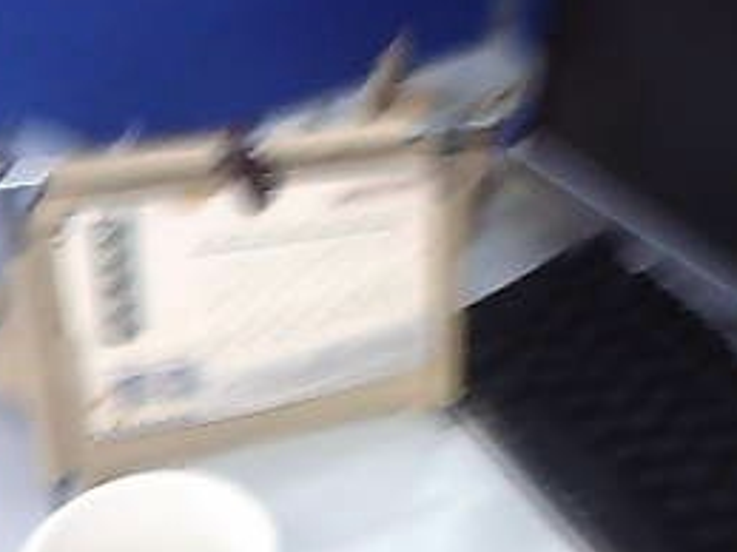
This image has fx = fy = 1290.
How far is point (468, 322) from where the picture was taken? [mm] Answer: 686 mm from the camera.
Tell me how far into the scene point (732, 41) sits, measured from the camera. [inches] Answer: Close to 19.8 in.
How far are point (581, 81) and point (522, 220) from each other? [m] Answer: It comes to 0.201 m.
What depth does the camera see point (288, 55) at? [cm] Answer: Point (288, 55) sits about 84.0 cm away.
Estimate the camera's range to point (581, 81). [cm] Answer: Depth: 57.5 cm.
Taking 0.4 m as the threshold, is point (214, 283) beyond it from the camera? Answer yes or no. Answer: yes
